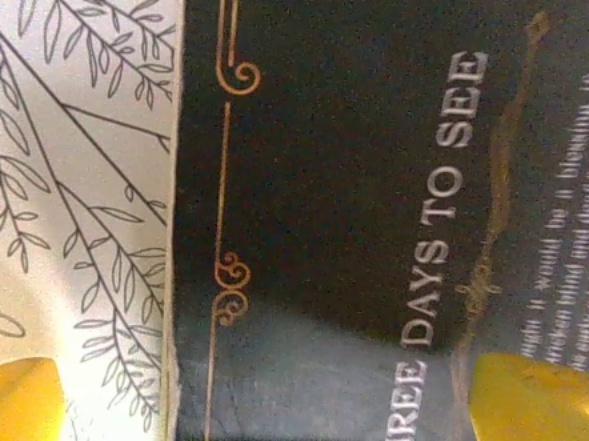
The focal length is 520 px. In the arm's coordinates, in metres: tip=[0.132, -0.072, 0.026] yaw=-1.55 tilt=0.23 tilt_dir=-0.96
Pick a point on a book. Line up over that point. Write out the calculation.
Book: at (428, 127)
Spot straight below the gripper: (258, 352)
Offset right in the image ≈ 0.030 m
Offset up in the image ≈ 0.043 m
Image right, in the arm's axes = (cos(yaw), sin(yaw)) = (cos(-1.55), sin(-1.55)) = (0.021, -1.000)
Image up, in the arm's axes = (-sin(yaw), cos(yaw)) = (1.000, 0.021)
Move = offset right * image right + offset up * image up = 0.030 * (0.021, -1.000) + 0.043 * (1.000, 0.021) = (0.044, -0.029) m
Goal = tip + move = (0.132, -0.072) + (0.044, -0.029) = (0.176, -0.101) m
Distance to move = sqrt(0.044^2 + (-0.029)^2) = 0.053 m
Lined up to begin with (within 0.02 m)? 0.053 >= 0.02, so no
